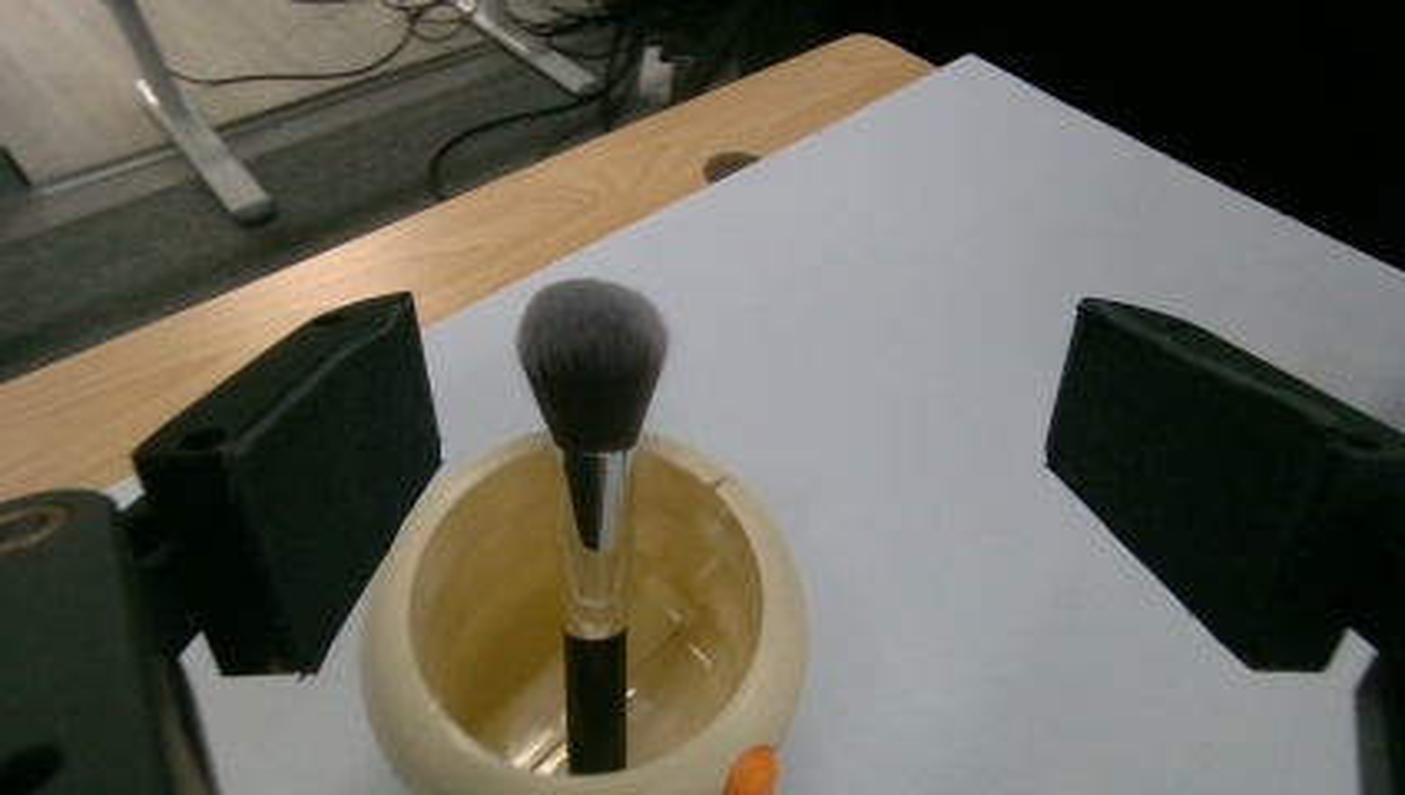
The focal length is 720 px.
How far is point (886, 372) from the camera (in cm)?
35.4
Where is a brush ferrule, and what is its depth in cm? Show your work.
Pixel: (598, 521)
Opposite edges: (594, 455), (594, 637)
Size in the image = 637 − 455 = 182 px
Actual size ≈ 4.3 cm
Depth = focal length × actual size ÷ size in the image = 720 × 4.3 ÷ 182 = 17.0 cm
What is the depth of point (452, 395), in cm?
31.3
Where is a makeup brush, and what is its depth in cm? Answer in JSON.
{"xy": [591, 336], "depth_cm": 15.6}
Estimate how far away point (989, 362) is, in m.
0.365
